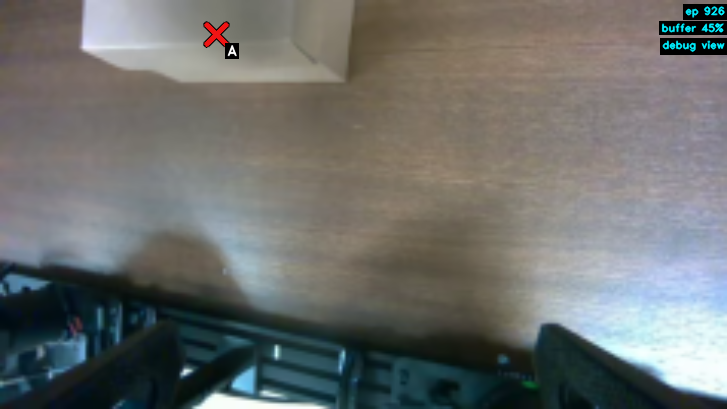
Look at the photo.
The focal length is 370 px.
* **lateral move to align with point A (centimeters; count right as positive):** -10.1
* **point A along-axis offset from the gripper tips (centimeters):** 20.7
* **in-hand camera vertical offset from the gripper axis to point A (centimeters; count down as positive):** -7.2
